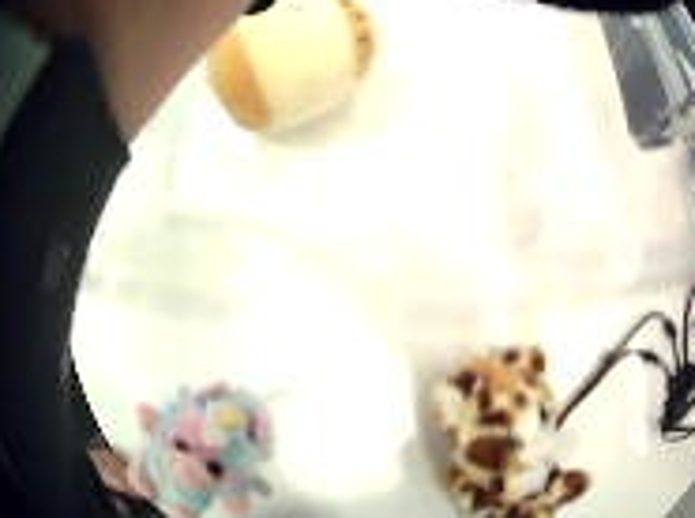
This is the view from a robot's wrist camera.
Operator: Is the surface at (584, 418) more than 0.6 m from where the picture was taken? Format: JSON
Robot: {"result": false}
